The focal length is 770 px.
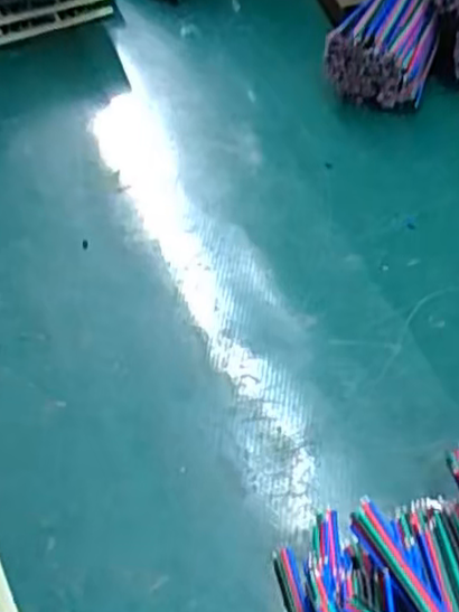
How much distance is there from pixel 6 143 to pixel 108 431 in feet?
0.586

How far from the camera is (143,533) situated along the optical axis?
244 mm

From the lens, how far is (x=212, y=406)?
0.890 feet

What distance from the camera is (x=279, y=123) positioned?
0.387 meters

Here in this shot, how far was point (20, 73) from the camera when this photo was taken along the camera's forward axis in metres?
0.431

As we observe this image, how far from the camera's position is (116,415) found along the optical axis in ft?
0.906

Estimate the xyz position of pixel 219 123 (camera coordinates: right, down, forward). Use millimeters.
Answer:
(-4, -90, 390)

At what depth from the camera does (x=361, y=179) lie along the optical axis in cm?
35.1

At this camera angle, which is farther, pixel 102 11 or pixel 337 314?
pixel 102 11

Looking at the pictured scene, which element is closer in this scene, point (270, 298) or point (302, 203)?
point (270, 298)

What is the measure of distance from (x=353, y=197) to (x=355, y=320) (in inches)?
2.87

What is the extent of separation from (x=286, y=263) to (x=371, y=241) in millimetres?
38

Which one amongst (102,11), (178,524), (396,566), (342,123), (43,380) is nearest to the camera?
(396,566)

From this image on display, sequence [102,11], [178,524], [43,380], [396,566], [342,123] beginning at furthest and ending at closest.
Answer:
[102,11]
[342,123]
[43,380]
[178,524]
[396,566]

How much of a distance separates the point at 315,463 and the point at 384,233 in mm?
115

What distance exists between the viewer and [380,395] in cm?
26.9

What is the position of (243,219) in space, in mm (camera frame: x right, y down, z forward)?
(7, -37, 340)

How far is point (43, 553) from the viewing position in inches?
9.48

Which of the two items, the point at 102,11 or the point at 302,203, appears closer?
the point at 302,203

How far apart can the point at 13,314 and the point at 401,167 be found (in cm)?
18.3

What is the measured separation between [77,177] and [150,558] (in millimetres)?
193

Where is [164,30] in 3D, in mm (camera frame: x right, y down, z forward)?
(-37, -157, 456)

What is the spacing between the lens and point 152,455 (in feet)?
0.860
